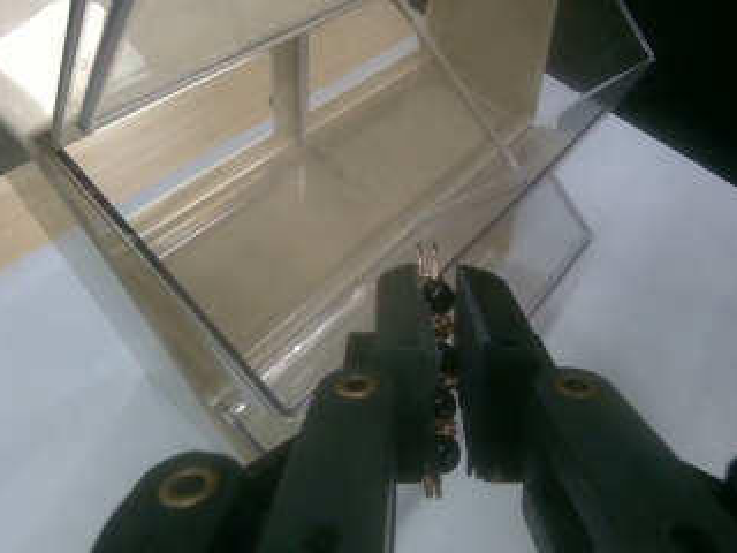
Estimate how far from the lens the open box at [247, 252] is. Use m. 0.24
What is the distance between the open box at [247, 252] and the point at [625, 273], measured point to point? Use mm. 343
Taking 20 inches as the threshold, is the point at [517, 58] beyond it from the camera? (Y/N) N
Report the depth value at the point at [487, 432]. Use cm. 8
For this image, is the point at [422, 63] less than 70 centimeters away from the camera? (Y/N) Y
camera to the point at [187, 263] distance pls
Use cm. 24
